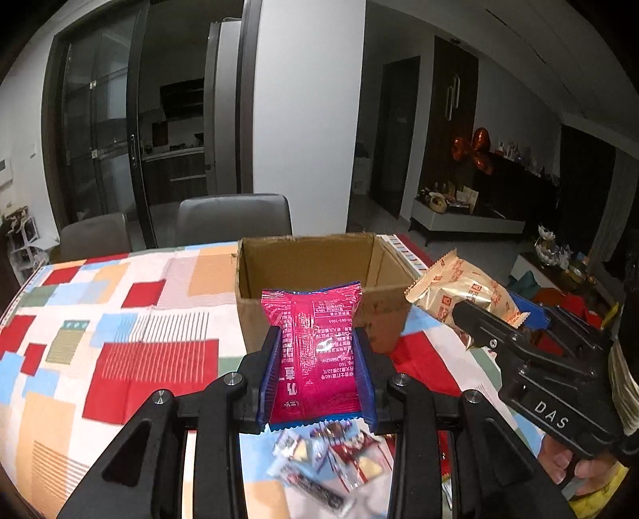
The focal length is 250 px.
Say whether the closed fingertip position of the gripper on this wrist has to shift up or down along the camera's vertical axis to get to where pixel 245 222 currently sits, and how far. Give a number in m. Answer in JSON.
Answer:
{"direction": "up", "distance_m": 0.187}

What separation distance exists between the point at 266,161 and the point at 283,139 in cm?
15.8

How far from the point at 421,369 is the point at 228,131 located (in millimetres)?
1484

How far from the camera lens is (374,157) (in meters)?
3.31

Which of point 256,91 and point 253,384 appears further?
point 256,91

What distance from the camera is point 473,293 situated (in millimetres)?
142

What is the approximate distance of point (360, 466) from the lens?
0.747 ft

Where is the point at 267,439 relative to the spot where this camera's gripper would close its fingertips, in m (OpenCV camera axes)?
(-0.063, 0.182, 0.128)

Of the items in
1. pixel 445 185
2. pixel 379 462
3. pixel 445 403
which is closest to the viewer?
pixel 445 403

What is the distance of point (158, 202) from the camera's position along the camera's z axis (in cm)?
286.5

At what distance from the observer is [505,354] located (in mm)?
95

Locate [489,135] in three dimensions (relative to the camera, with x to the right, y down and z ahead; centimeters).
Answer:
(207.2, -163.6, 207.6)

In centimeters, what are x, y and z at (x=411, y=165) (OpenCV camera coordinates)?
(107.9, -121.1, 245.5)

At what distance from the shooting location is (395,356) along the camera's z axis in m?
0.39

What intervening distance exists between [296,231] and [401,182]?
1.86 m

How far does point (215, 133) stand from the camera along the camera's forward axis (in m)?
1.28

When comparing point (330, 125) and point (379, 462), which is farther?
point (330, 125)

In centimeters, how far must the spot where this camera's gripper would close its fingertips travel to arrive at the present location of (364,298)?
17.0

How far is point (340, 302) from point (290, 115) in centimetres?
133.9

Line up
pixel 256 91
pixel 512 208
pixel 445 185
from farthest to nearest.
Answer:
pixel 512 208, pixel 445 185, pixel 256 91

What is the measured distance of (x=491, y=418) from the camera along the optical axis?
5.3 cm

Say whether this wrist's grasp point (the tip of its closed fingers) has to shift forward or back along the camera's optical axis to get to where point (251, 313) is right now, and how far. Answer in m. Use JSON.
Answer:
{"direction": "forward", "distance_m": 0.135}

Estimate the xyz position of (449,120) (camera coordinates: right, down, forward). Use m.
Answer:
(1.384, -1.580, 1.930)

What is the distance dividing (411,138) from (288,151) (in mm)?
1863

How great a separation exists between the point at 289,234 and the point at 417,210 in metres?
2.10

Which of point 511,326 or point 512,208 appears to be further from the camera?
point 512,208

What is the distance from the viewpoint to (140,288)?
478 mm
